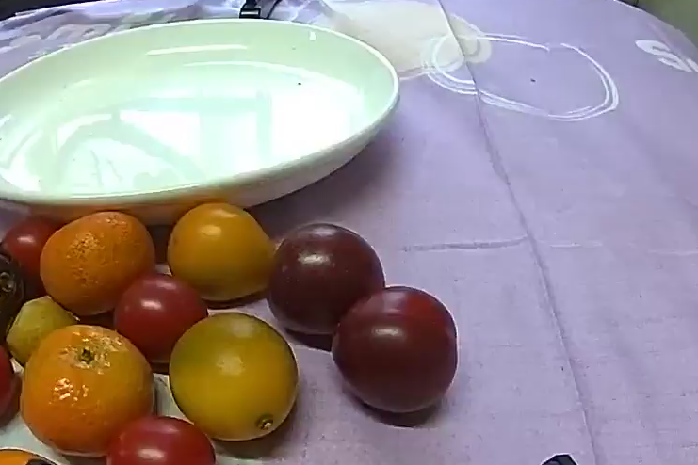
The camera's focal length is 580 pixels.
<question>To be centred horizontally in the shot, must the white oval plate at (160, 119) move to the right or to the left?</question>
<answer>right</answer>
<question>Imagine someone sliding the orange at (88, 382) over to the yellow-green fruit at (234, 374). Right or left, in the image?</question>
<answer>right</answer>
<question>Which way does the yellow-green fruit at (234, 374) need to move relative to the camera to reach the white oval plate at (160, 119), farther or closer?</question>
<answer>farther</answer>
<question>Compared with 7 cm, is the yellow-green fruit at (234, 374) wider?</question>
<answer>No.</answer>
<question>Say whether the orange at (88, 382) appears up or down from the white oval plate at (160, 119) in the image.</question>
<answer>down</answer>
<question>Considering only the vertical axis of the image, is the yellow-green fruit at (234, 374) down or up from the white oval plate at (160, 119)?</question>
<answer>down</answer>
